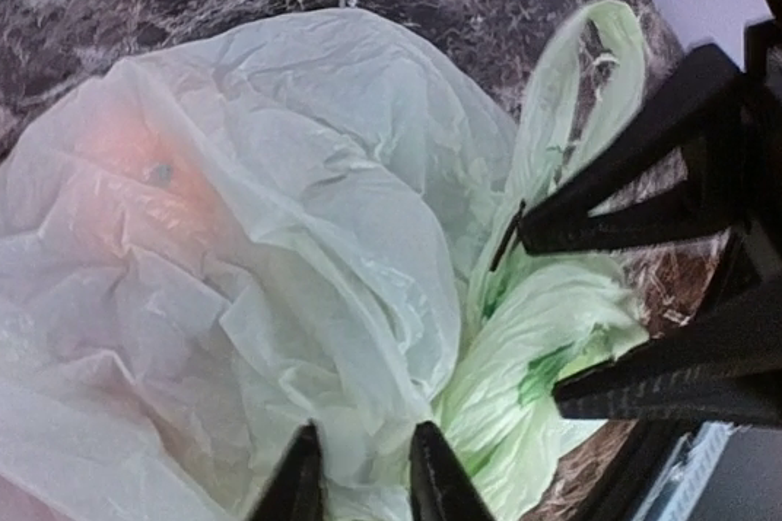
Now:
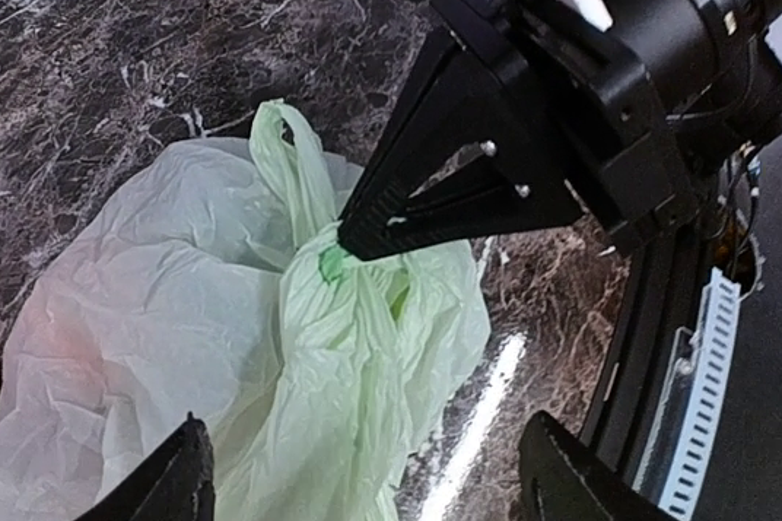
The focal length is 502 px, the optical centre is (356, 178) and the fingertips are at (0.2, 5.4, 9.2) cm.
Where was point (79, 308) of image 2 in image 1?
[197, 143]
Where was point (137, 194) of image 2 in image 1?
[294, 44]
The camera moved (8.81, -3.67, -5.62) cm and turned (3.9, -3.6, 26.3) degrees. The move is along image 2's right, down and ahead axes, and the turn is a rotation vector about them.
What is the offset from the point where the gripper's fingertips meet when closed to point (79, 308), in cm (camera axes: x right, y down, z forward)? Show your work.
Same point in image 1: (197, 143)
Lens distortion: too large to triangulate
Depth by eye ≈ 17.7 cm
Right of the camera ≈ -11.2 cm
Down from the camera ≈ 5.3 cm
From the fingertips = (right, down, depth) - fingertips = (-11.2, 5.3, 17.7) - (0.2, 5.4, 9.2) = (-11.4, -0.1, 8.5) cm
Would the fingertips close on that exact spot? no
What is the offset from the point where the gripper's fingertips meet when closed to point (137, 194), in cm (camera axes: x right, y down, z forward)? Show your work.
Same point in image 1: (294, 44)
Lens distortion: too large to triangulate
Depth by eye ≈ 24.1 cm
Right of the camera ≈ -11.2 cm
Down from the camera ≈ 0.8 cm
From the fingertips = (right, down, depth) - fingertips = (-11.2, 0.8, 24.1) - (0.2, 5.4, 9.2) = (-11.4, -4.6, 14.9) cm
Would the fingertips close on that exact spot? no
